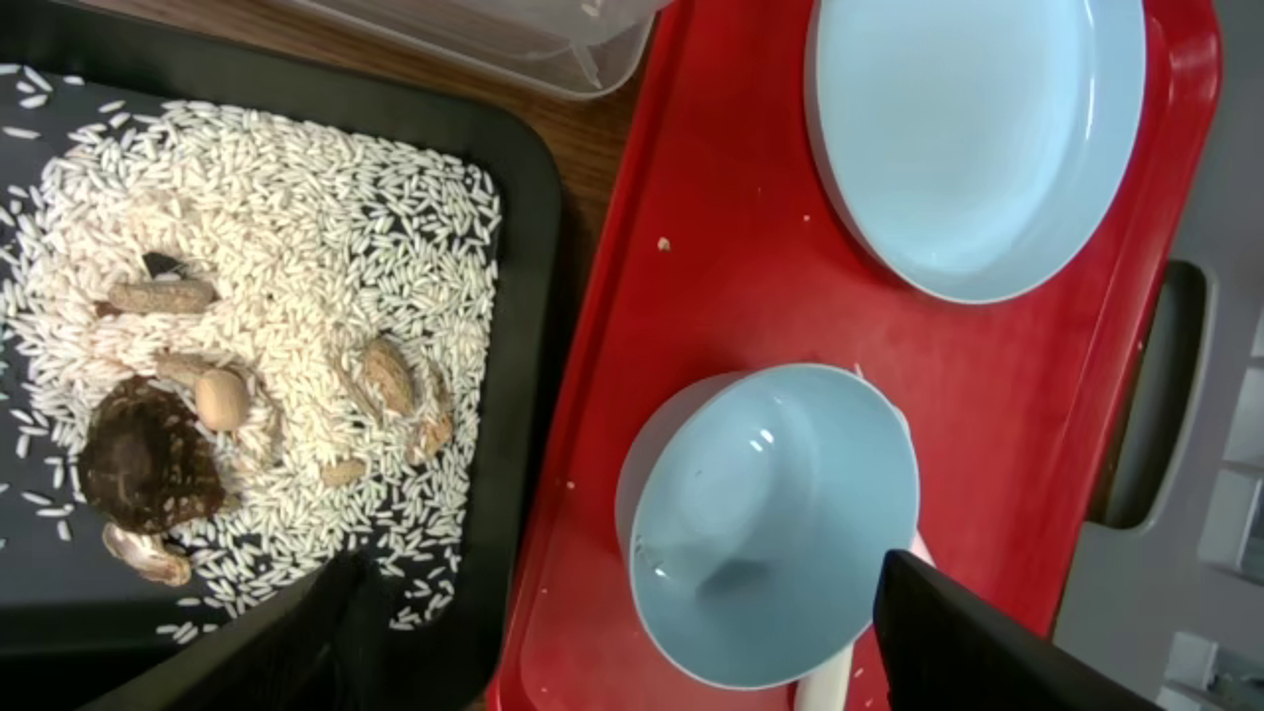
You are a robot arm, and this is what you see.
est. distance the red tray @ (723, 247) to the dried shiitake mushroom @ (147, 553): 22 centimetres
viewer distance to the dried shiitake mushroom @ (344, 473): 21 centimetres
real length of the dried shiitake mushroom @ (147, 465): 4 centimetres
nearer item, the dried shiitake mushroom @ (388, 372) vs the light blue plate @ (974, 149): the dried shiitake mushroom
